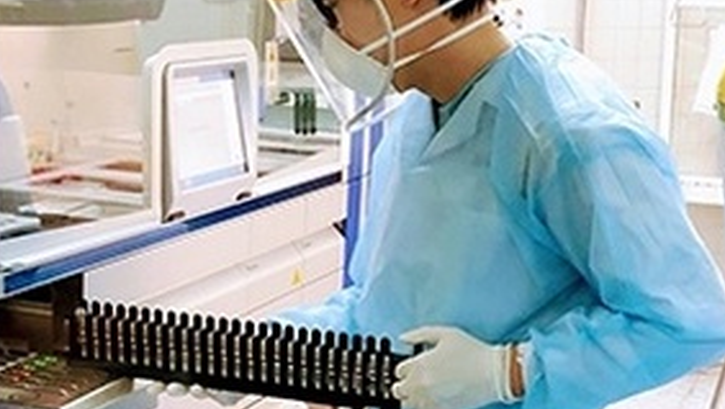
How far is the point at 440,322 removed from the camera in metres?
1.46

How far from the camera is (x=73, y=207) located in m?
1.62

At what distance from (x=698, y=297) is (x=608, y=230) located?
0.45 feet

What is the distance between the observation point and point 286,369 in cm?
133

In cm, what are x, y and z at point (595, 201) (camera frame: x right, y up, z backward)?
(26, 0, -135)

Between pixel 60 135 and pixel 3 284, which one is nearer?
pixel 3 284

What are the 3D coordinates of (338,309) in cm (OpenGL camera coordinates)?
(-3, -14, -167)

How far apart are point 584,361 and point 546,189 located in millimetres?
202

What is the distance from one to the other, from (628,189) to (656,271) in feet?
0.32

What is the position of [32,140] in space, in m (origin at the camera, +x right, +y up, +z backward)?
(-0.47, 0.09, -1.80)

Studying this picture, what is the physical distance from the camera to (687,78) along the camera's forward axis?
14.6 ft

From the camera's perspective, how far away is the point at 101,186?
172cm

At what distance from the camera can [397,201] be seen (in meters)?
1.53

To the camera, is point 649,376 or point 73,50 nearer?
point 649,376

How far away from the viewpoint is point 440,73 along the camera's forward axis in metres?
1.48

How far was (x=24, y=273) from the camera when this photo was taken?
1.34 m

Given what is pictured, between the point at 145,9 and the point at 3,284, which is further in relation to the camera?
the point at 145,9

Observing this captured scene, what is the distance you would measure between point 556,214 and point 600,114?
5.0 inches

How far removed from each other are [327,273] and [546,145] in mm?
748

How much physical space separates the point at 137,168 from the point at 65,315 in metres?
0.41

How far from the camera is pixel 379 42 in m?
1.44
